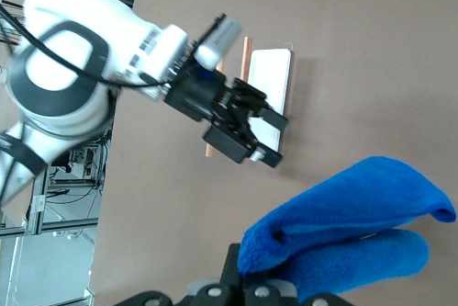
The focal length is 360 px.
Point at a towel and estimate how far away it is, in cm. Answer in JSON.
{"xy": [332, 240], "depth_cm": 16.8}
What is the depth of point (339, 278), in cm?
16.0
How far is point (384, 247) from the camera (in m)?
0.18
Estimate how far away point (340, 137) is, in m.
0.68
